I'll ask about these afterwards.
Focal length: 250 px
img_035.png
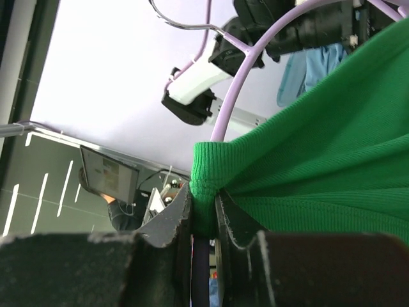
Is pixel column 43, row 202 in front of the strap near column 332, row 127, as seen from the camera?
nope
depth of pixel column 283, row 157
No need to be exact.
roughly 0.17 metres
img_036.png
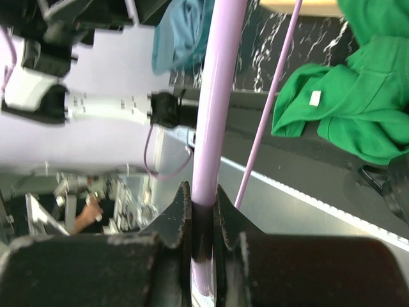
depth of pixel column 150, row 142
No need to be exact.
roughly 0.97 metres
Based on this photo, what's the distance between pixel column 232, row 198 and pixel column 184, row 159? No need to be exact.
roughly 0.27 metres
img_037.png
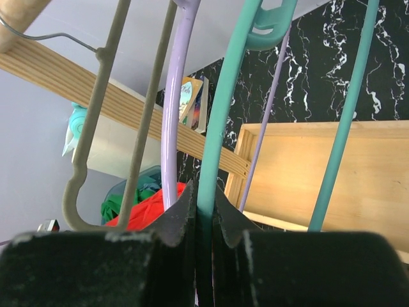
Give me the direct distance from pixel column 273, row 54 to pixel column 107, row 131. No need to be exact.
roughly 0.55 metres
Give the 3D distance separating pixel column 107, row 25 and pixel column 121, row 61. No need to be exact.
roughly 0.15 metres
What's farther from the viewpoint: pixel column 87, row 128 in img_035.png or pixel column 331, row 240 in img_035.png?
pixel column 87, row 128 in img_035.png
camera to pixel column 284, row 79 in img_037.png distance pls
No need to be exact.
roughly 0.69 metres
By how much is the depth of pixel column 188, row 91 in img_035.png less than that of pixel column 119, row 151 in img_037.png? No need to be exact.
0.26 metres
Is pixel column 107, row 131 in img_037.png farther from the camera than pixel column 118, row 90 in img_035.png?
nope
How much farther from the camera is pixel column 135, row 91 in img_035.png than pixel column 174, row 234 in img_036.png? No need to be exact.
0.87 metres
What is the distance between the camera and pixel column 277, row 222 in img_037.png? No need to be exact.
roughly 0.53 metres
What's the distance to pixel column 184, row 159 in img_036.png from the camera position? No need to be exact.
roughly 0.79 metres
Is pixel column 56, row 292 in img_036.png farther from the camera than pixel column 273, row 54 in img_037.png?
nope
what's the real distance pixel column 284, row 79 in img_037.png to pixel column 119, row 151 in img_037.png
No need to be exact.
roughly 0.54 metres
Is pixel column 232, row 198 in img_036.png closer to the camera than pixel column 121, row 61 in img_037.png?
yep
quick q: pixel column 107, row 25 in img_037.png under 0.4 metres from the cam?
nope
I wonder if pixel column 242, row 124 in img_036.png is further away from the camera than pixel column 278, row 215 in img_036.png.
yep
